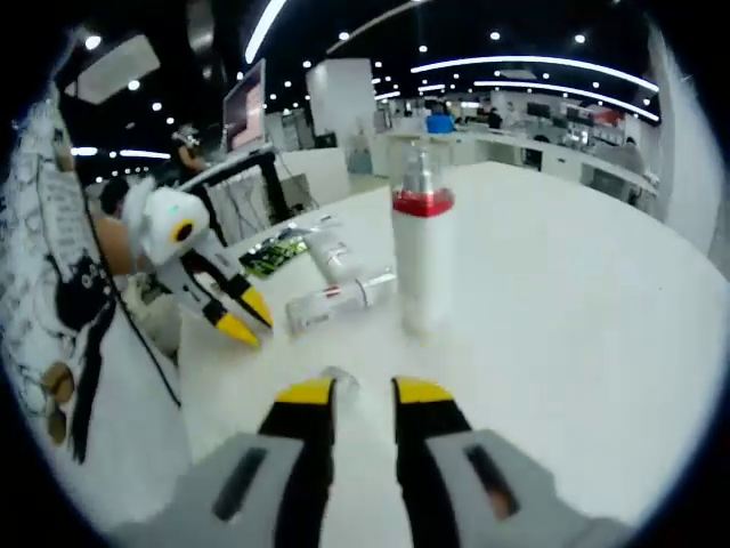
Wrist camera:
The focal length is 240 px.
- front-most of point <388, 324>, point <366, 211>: point <388, 324>
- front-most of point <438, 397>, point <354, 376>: point <438, 397>
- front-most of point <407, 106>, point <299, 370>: point <299, 370>
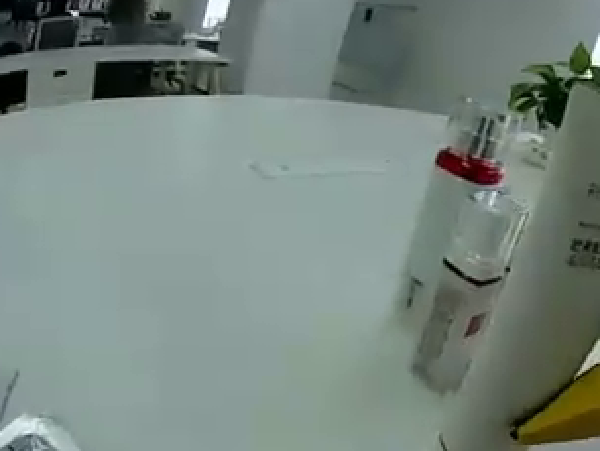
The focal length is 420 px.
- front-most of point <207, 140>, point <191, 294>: point <191, 294>
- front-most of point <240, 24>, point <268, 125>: point <268, 125>
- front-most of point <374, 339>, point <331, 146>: point <374, 339>
